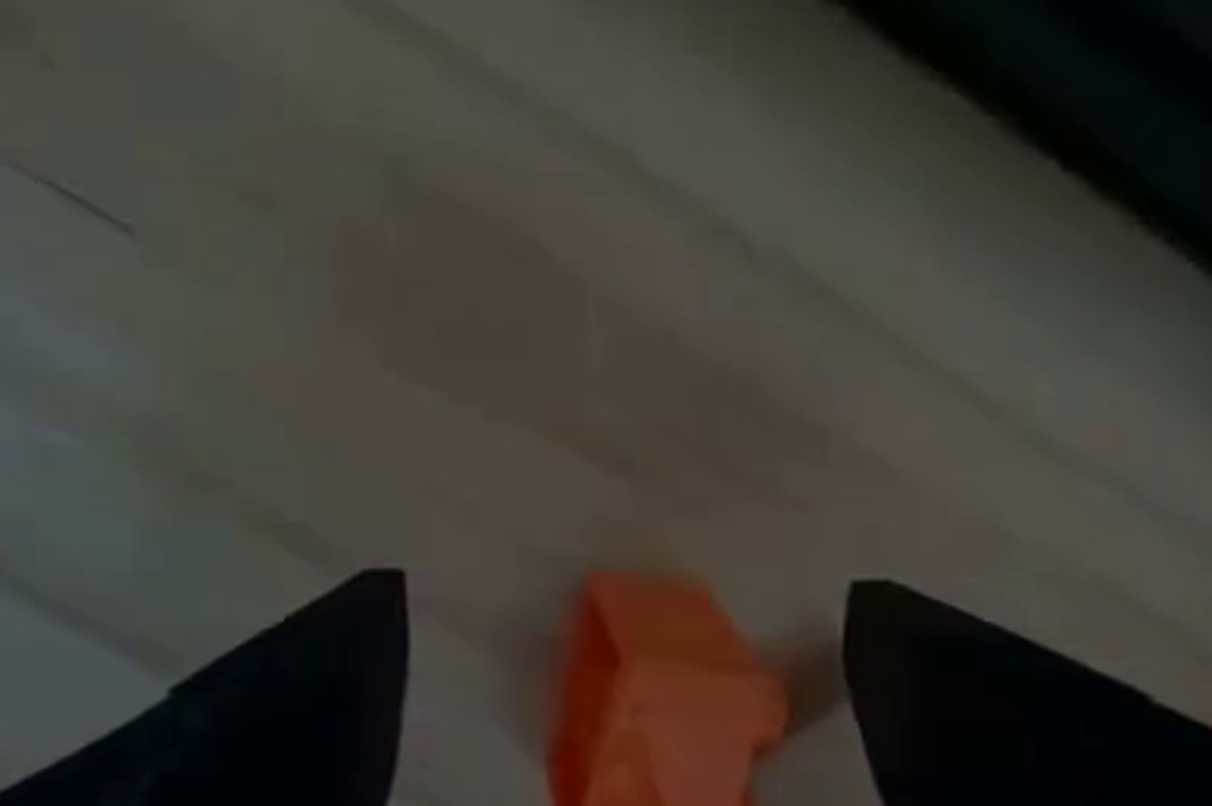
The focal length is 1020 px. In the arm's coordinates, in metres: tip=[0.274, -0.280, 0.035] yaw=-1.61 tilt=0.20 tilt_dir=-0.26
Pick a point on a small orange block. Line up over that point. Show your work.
Small orange block: at (670, 726)
Where the gripper would land: (600, 515)
Error right in the image ≈ 0.006 m
Error up in the image ≈ -0.021 m
Image right, in the arm's axes = (cos(yaw), sin(yaw)) = (cos(-1.61), sin(-1.61)) = (-0.039, -0.999)
Image up, in the arm's axes = (-sin(yaw), cos(yaw)) = (0.999, -0.039)
Move = error right × image right + error up × image up = 0.006 × (-0.039, -0.999) + (-0.021) × (0.999, -0.039) = (-0.021, -0.005) m
New position = tip + move = (0.274, -0.280) + (-0.021, -0.005) = (0.253, -0.285) m
Distance to move = √((-0.021)² + (-0.005)²) = 0.022 m
Lined up already (within 0.02 m)? 0.022 ≥ 0.02, so no
